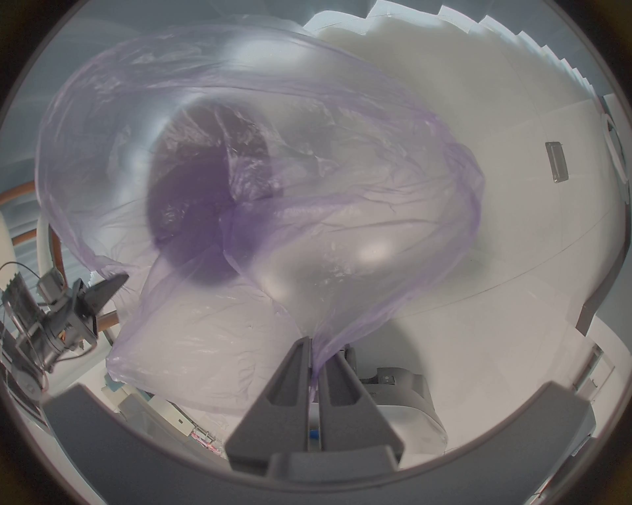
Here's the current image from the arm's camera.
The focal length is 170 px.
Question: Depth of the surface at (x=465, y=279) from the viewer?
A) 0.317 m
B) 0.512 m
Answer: A

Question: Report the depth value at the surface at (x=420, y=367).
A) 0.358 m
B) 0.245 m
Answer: A

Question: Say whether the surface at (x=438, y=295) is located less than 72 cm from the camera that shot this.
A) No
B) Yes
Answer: B

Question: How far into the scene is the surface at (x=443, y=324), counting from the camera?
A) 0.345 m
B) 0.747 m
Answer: A

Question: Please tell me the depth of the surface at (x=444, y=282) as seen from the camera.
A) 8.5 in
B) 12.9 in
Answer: B

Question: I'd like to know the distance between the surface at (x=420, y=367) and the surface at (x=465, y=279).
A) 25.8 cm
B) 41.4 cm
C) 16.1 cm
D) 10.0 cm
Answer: A

